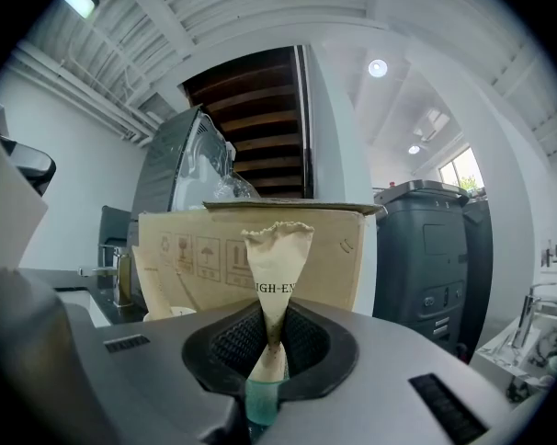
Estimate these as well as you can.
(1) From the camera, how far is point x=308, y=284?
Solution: 0.167 m.
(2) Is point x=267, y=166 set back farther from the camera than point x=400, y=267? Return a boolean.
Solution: True
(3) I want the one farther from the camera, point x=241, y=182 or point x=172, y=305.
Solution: Point x=241, y=182.
